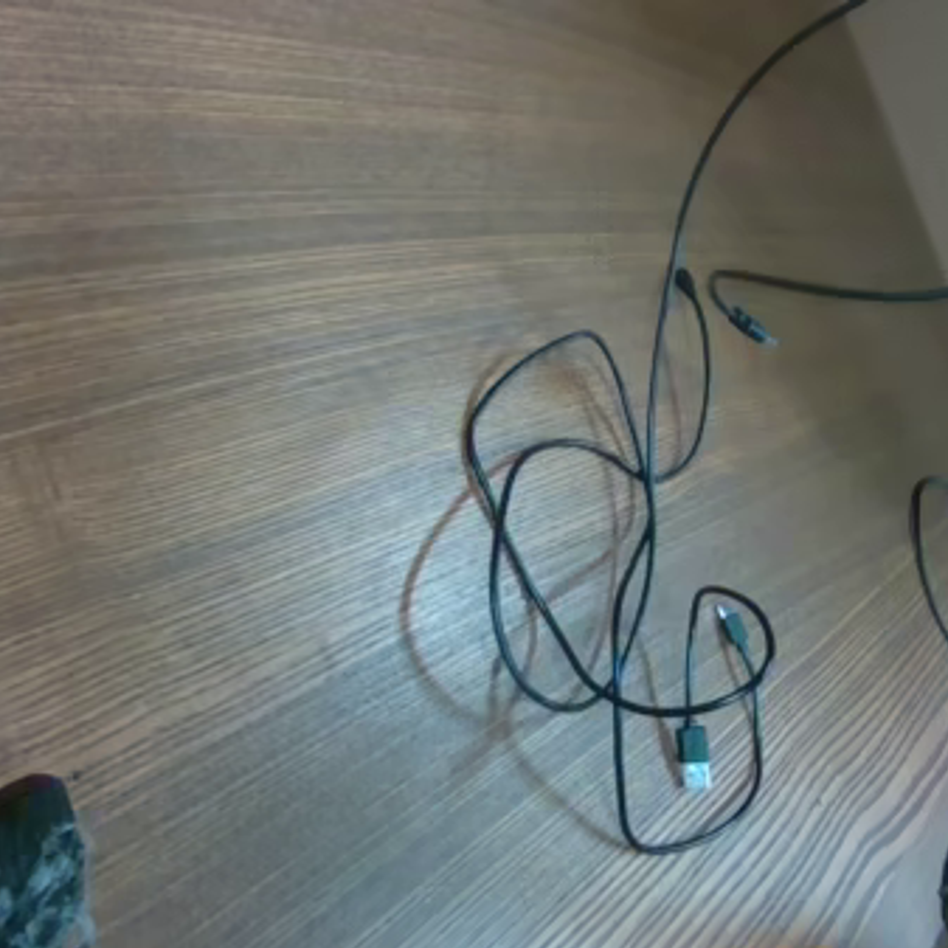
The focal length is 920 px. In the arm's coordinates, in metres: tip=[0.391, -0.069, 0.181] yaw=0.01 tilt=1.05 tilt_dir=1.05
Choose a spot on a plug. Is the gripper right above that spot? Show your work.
Plug: at (696, 749)
Where the gripper would land: (9, 851)
Error right in the image ≈ 0.296 m
Error up in the image ≈ 0.055 m
Image right, in the arm's axes = (cos(yaw), sin(yaw)) = (cos(0.01), sin(0.01)) = (1.000, 0.010)
Image up, in the arm's axes = (-sin(yaw), cos(yaw)) = (-0.010, 1.000)
Move = error right · image right + error up · image up = 0.296 · (1.000, 0.010) + 0.055 · (-0.010, 1.000) = (0.295, 0.058) m
Goal = tip + move = (0.391, -0.069) + (0.295, 0.058) = (0.686, -0.011) m
Distance to move = √(0.295² + 0.058²) = 0.301 m
Lined up (within 0.02 m)? 0.301 ≥ 0.02, so no
